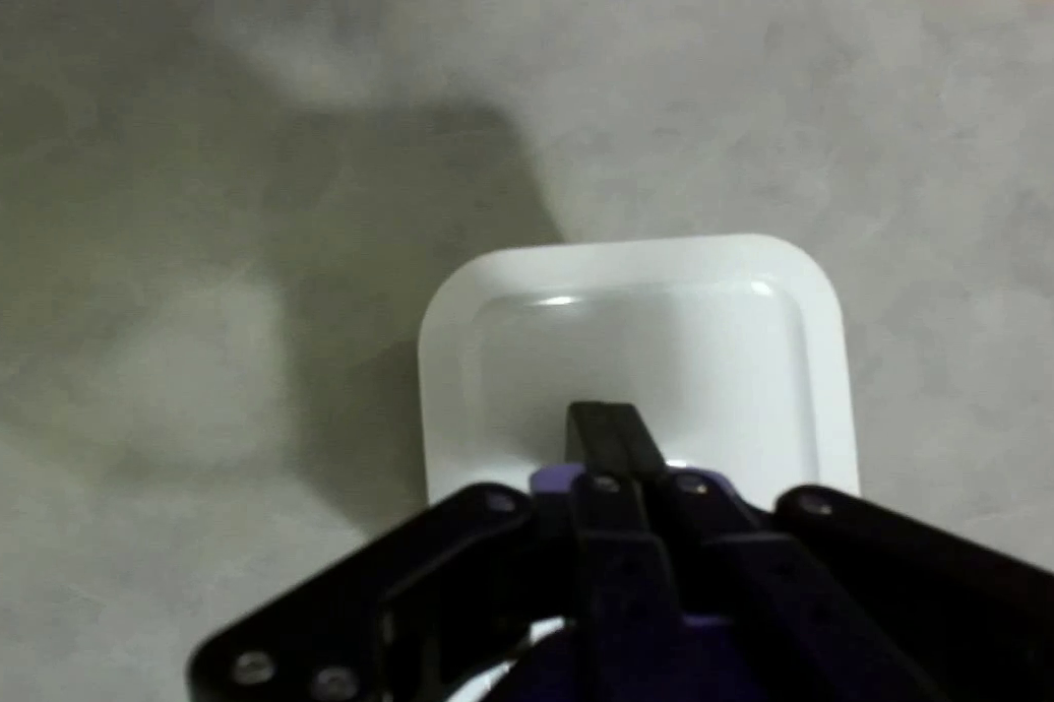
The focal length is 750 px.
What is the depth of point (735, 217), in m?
0.352
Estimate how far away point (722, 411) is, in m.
0.187
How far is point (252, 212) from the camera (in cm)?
32.6
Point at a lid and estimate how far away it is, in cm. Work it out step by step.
Position in the image: (740, 356)
Edges: (420, 391), (848, 366)
Size in the image = √((848 - 420)² + (391 - 366)²) = 429 px
Actual size ≈ 10.7 cm
Distance = focal length × actual size / size in the image = 750 × 10.7 / 429 = 18.7 cm
